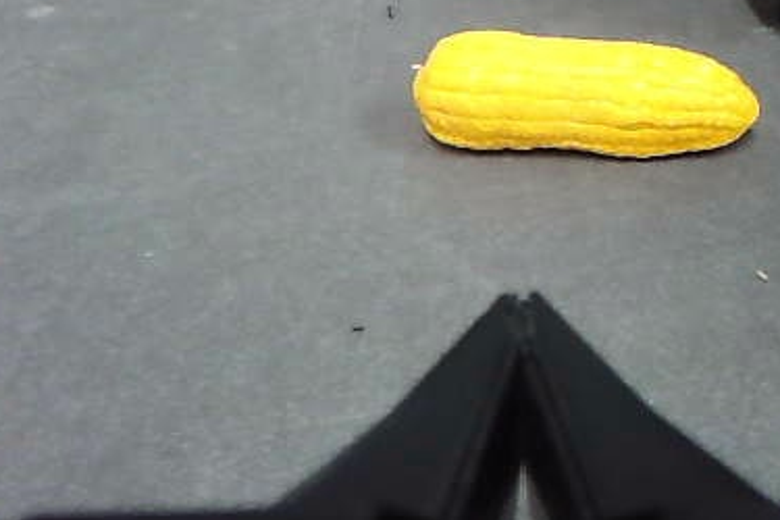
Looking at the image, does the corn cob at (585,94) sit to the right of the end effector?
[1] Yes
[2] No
1
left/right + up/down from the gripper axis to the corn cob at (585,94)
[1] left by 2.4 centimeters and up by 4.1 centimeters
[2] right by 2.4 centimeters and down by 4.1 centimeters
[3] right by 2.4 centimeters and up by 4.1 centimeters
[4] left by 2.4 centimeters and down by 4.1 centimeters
2
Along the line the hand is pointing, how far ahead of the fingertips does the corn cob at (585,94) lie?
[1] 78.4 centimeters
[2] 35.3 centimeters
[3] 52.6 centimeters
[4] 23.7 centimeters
4
